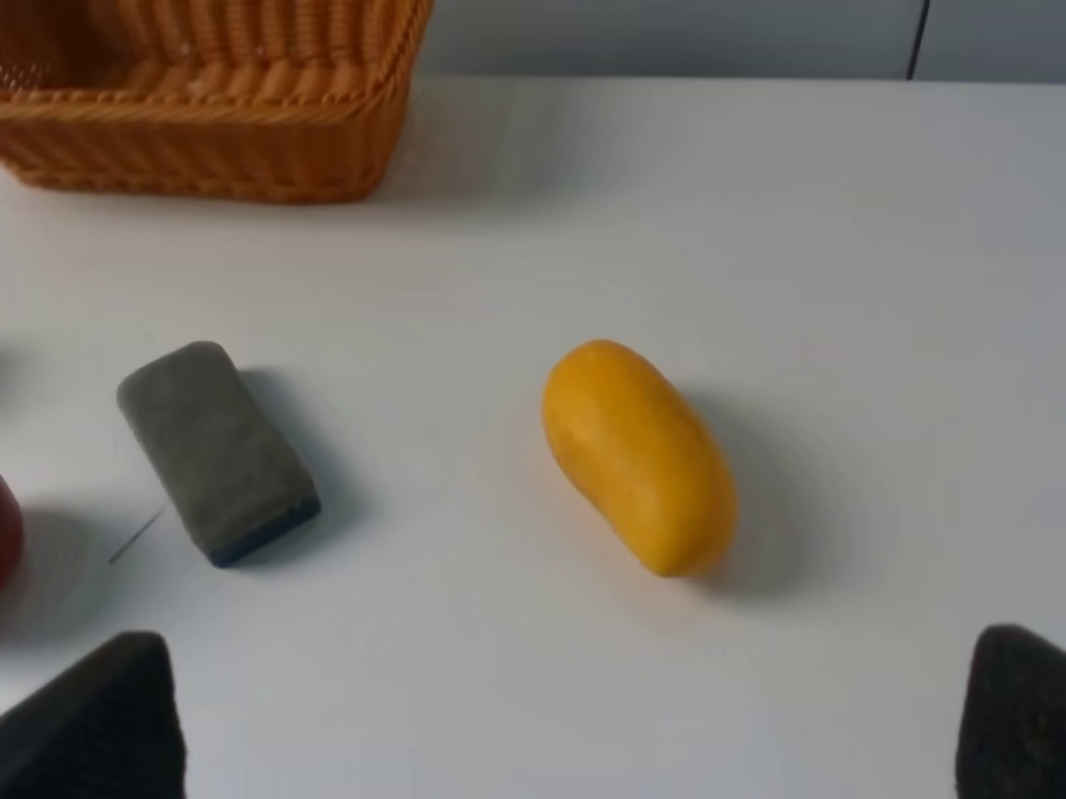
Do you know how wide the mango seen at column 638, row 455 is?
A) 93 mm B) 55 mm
B
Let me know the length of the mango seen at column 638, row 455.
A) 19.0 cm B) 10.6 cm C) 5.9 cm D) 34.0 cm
B
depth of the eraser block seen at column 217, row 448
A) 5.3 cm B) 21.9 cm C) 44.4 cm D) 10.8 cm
C
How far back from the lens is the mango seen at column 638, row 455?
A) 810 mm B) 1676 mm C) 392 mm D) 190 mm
C
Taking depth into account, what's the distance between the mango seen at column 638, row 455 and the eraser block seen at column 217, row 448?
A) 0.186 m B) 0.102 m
A
